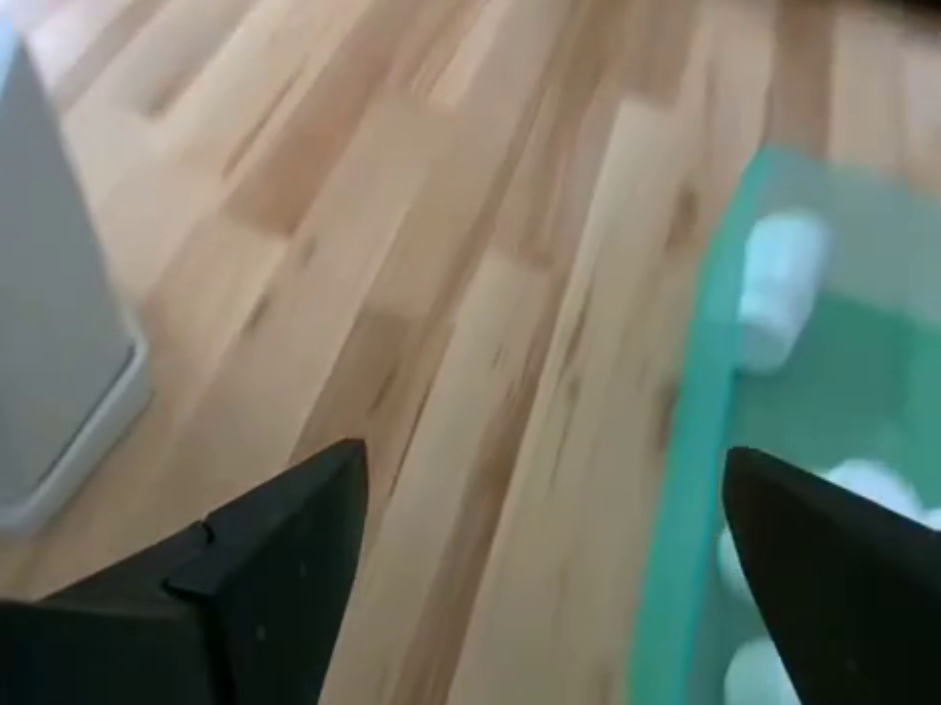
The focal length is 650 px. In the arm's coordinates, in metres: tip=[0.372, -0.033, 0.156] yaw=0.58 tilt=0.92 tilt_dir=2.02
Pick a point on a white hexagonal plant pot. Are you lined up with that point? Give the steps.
White hexagonal plant pot: at (1, 381)
Spot straight below the gripper: (459, 638)
Error right in the image ≈ -0.134 m
Error up in the image ≈ 0.046 m
Image right, in the arm's axes = (cos(yaw), sin(yaw)) = (cos(0.58), sin(0.58)) = (0.836, 0.548)
Image up, in the arm's axes = (-sin(yaw), cos(yaw)) = (-0.548, 0.836)
Move = error right · image right + error up · image up = -0.134 · (0.836, 0.548) + 0.046 · (-0.548, 0.836) = (-0.137, -0.035) m
Target = tip + move = (0.372, -0.033) + (-0.137, -0.035) = (0.235, -0.068) m
Length of the move = √((-0.137)² + (-0.035)²) = 0.141 m
Lined up (within 0.02 m)? 0.141 ≥ 0.02, so no
